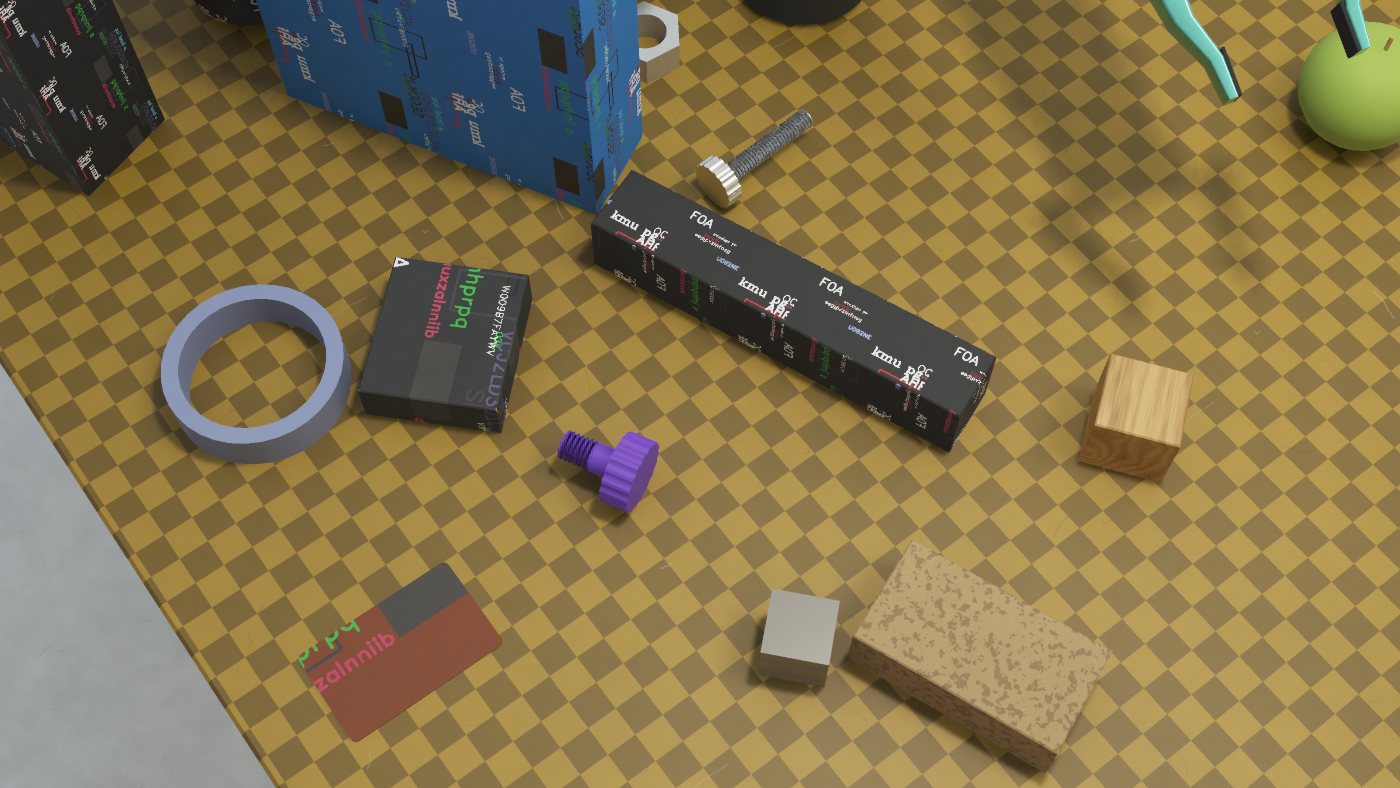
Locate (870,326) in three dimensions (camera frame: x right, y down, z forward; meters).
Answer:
(0.087, -0.034, 0.901)

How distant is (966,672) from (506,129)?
0.38 metres

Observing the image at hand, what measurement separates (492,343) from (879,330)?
0.20 m

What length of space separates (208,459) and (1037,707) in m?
0.43

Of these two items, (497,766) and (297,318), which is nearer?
(497,766)

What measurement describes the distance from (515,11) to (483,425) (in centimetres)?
21.1

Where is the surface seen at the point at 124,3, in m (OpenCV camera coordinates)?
(-0.343, -0.233, 1.050)

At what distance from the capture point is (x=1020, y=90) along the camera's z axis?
1.02m

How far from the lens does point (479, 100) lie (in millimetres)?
933

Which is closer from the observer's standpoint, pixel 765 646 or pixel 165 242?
pixel 765 646

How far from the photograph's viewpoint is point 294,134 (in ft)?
3.30

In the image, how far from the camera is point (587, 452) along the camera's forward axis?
2.910ft

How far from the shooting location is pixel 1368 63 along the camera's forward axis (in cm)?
95.3

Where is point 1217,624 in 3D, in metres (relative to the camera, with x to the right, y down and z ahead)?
(0.256, 0.114, 0.871)

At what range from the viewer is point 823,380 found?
927 millimetres

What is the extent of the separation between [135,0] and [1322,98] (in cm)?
68.7

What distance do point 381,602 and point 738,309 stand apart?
0.23 metres

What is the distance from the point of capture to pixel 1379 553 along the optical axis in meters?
0.89

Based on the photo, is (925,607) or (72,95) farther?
(72,95)

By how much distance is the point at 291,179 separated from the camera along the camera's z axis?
0.99 meters

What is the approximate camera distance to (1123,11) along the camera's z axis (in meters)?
1.05
